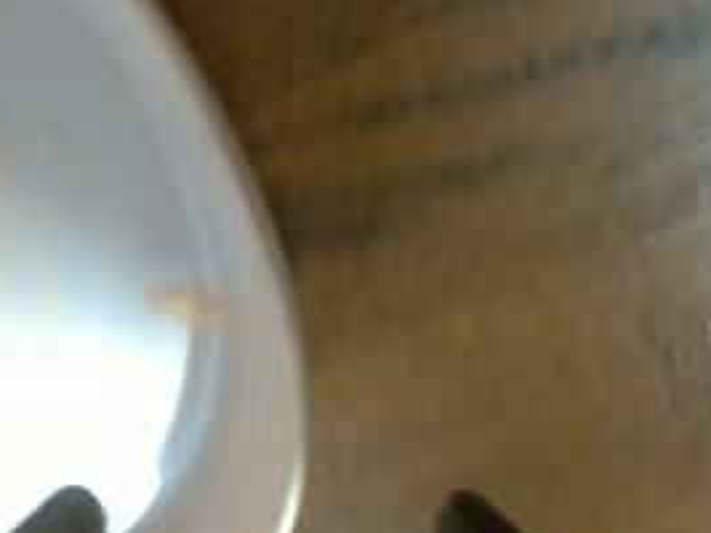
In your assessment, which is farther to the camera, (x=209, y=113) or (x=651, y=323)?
(x=651, y=323)

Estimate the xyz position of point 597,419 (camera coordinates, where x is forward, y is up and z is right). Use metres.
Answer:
(0.129, -0.022, 0.034)

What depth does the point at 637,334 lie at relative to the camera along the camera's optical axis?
0.12m

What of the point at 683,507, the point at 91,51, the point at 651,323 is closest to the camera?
the point at 91,51

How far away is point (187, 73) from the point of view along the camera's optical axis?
0.10 metres

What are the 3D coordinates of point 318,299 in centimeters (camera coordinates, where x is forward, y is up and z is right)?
(11.8, -0.4, -0.5)

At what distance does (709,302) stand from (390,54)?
54mm

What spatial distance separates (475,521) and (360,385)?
4.2cm

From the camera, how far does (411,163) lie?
0.347ft

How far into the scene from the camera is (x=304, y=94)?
0.10 m

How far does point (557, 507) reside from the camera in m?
0.14

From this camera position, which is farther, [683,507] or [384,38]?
[683,507]

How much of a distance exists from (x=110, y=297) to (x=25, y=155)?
2.2cm

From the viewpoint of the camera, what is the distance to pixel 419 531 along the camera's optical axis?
0.14 metres

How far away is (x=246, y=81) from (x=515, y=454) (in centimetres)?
7.0

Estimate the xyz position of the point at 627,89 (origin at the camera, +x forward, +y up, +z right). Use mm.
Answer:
(100, 20, 30)

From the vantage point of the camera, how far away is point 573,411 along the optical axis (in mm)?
128

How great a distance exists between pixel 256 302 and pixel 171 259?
1.2cm

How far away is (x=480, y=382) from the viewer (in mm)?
126

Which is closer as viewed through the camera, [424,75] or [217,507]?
[424,75]

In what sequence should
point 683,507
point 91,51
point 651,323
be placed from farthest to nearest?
point 683,507 → point 651,323 → point 91,51

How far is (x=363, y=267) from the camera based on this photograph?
4.53 inches
